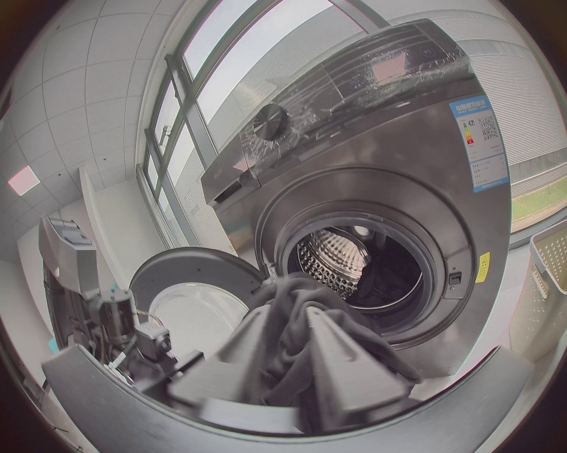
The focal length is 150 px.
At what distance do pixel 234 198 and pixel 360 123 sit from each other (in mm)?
284

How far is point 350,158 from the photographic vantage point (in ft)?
0.60

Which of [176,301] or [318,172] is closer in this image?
[318,172]

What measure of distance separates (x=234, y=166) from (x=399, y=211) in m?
0.30

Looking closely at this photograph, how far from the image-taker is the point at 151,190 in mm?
2807

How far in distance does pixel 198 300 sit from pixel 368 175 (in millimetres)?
421

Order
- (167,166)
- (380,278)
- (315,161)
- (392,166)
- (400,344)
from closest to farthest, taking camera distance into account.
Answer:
(392,166), (315,161), (400,344), (380,278), (167,166)

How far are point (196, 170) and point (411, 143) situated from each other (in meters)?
1.96

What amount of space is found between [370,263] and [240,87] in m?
1.40

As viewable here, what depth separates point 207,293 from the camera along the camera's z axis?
33.0 centimetres

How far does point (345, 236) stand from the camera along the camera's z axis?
1.782ft

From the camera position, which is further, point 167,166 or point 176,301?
point 167,166

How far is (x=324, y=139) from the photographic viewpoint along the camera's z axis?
187 mm

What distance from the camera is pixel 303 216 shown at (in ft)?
0.90

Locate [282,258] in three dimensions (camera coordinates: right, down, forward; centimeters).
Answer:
(-0.3, 7.3, 34.5)

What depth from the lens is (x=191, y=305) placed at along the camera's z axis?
30.6 centimetres

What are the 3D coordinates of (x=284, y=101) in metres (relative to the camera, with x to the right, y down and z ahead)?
(0.001, -0.192, 0.194)

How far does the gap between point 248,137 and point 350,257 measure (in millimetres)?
533

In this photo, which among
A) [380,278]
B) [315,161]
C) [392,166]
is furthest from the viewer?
[380,278]

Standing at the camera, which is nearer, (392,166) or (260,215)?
(392,166)

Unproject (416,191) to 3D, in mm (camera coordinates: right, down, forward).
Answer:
(169, -44, 156)

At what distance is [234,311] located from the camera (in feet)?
1.11

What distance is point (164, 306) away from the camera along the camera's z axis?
29.1 centimetres
